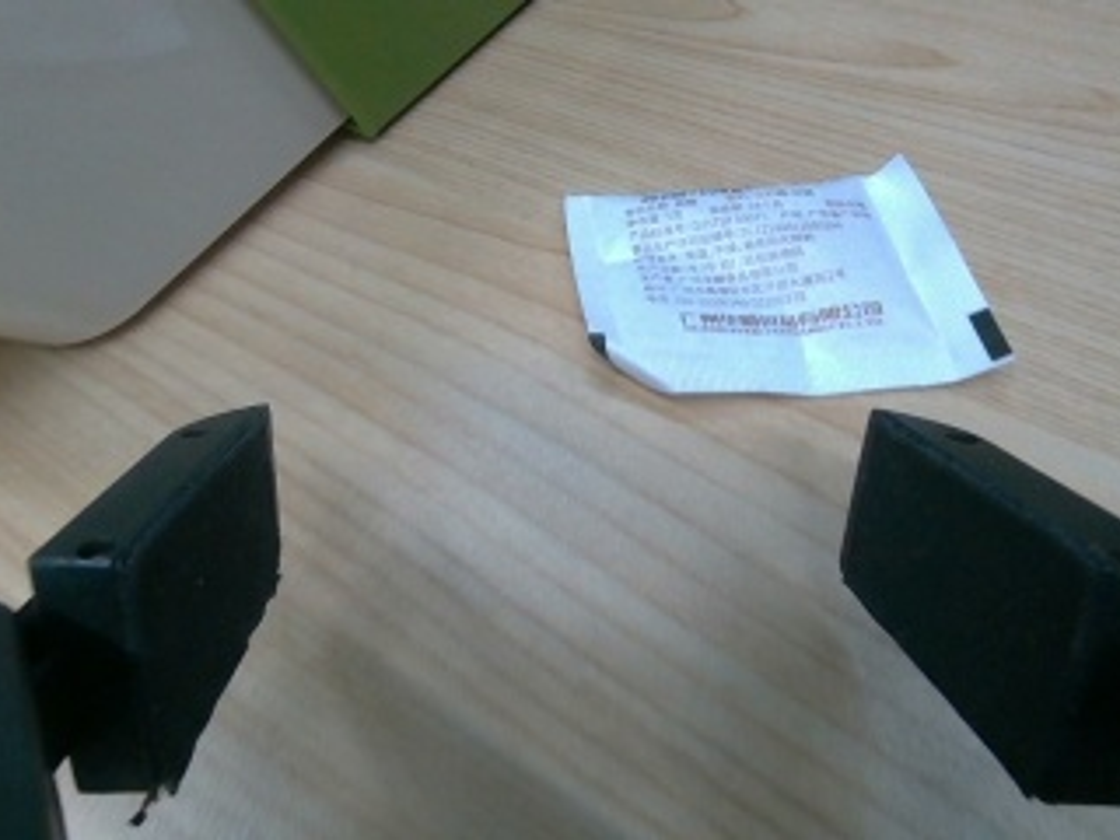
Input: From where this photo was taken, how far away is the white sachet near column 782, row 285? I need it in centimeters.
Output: Approx. 13.9 cm
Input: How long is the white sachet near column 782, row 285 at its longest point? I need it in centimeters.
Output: Approx. 7.1 cm
